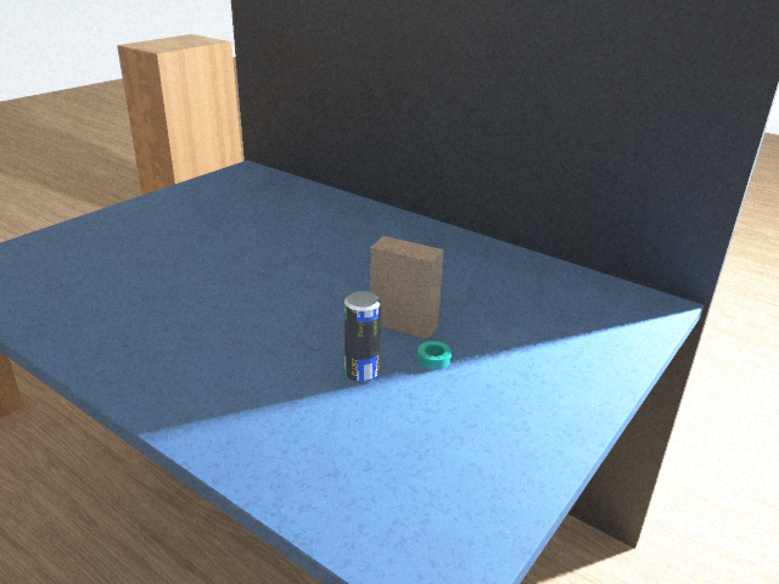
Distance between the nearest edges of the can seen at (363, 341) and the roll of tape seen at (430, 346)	0.067 meters
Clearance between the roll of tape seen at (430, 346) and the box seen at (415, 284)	0.032 meters
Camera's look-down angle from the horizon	30 degrees
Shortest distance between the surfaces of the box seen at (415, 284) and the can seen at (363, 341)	0.107 meters
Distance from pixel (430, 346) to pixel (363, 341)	0.146 meters
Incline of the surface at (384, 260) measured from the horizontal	90 degrees
